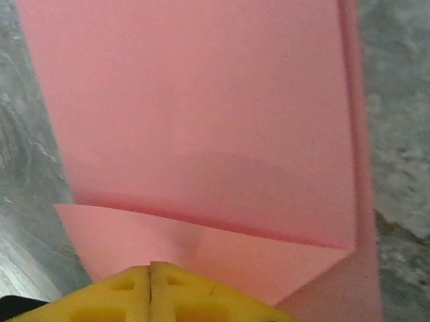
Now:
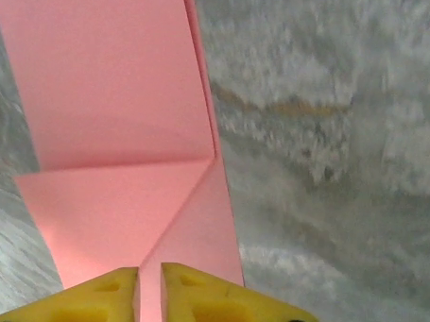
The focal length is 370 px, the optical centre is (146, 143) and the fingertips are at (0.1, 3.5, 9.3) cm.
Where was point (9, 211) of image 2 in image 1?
[34, 254]
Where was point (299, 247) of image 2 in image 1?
out of view
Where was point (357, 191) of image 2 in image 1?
out of view
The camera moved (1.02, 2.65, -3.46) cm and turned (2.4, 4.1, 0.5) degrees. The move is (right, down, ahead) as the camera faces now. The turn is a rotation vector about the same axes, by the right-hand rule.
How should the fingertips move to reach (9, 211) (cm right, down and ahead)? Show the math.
In image 1: (34, 254)
Lens distortion: small
With the camera's turn undone = (34, 254) rotated by (-2.4, -4.1, -0.5) degrees = (4, 275)
Shift in y = 275 - 211 = 64 px
Pixels from centre = 275 - 143 = 132 px
Depth = (focal length · move down - pixels from centre · move ahead) / shift = (370 · 2.65 - 132 · (-3.46)) / 64 = (980.5 - (-456.72)) / 64 = 1437.22 / 64 = 22.5 cm
Right of the camera = (x - centre x) · depth / focal length = (9 - 146) · 22.5 / 370 = -8.3 cm
Down from the camera = (y - centre y) · depth / focal length = (211 - 143) · 22.5 / 370 = 4.1 cm
From the fingertips = (right, down, depth) - fingertips = (-8.3, 4.1, 22.5) - (0.1, 3.5, 9.3) = (-8.4, 0.6, 13.2) cm
Is that point where the fingertips would close? no
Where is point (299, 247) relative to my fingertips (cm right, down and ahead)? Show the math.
In image 1: out of view, so can't triangulate
Estimated depth ≈ 9.8 cm
Right of the camera = (x - centre x) · depth / focal length = (299 - 146) · 9.8 / 370 = 4.1 cm
Down from the camera = (y - centre y) · depth / focal length = (247 - 143) · 9.8 / 370 = 2.8 cm
From the fingertips = (right, down, depth) - fingertips = (4.1, 2.8, 9.8) - (0.1, 3.5, 9.3) = (4.0, -0.7, 0.5) cm
Is that point where the fingertips would close? maybe
